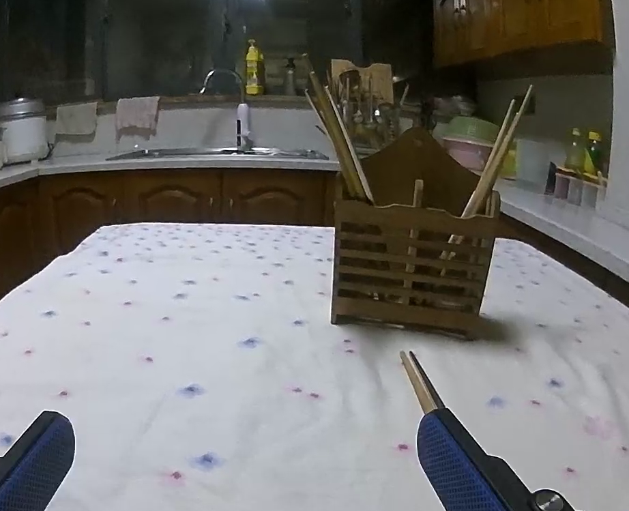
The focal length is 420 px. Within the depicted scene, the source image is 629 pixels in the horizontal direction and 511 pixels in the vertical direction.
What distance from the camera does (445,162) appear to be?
0.395 metres

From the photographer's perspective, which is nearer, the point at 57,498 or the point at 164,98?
the point at 57,498

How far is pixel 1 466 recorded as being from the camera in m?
0.061

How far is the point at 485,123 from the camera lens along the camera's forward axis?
169.2cm

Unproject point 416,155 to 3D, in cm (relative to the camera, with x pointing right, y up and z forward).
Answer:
(10.2, 9.8, 39.8)

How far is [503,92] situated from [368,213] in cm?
179.8

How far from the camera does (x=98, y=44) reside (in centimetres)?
179.4

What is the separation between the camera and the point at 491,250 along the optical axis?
0.348 meters

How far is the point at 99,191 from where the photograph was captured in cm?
132.6

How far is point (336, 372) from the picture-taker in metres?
0.307

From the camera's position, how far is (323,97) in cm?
33.3

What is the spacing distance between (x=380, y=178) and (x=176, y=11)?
199.2 centimetres

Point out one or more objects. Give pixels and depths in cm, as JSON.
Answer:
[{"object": "table", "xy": [140, 323], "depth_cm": 35.2}]

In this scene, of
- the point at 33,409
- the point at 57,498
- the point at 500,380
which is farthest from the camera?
the point at 500,380

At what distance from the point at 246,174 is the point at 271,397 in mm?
1171

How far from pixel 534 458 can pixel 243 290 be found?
1.060 ft

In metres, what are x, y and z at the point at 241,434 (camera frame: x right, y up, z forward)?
(-0.041, -0.107, 0.233)

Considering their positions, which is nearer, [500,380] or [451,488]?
[451,488]
